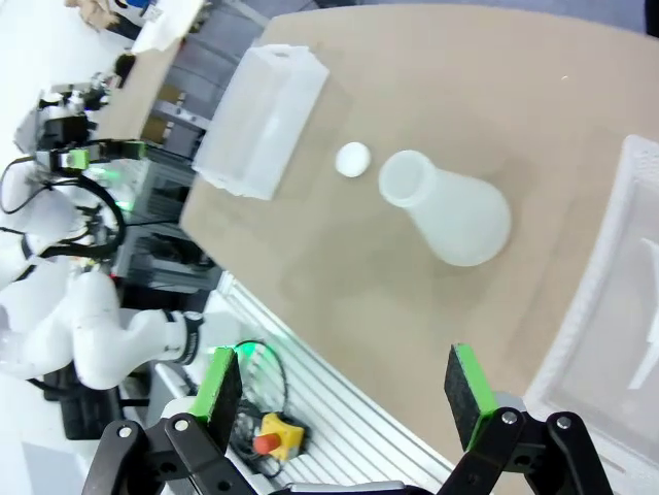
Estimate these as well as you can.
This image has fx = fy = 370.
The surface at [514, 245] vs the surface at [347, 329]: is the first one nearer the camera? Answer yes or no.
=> Yes.
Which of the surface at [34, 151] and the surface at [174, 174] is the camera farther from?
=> The surface at [174, 174].
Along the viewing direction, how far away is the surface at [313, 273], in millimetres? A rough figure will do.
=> 573 mm.
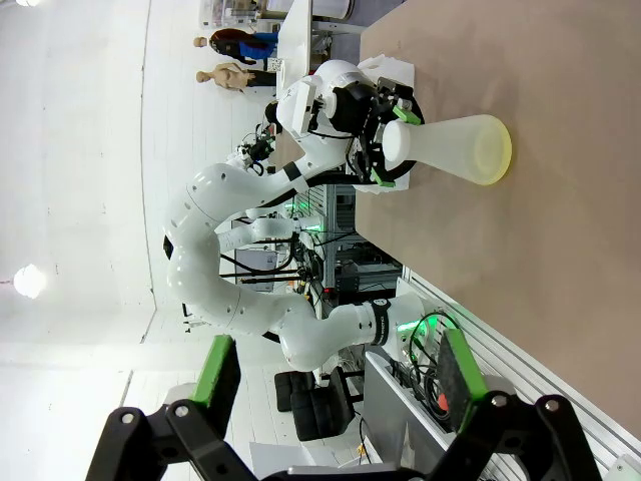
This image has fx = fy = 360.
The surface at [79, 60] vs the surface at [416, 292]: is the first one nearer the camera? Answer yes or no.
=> No.
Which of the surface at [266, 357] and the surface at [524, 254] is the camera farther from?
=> The surface at [266, 357].
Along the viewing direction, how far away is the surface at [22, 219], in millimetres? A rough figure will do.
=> 3321 mm.
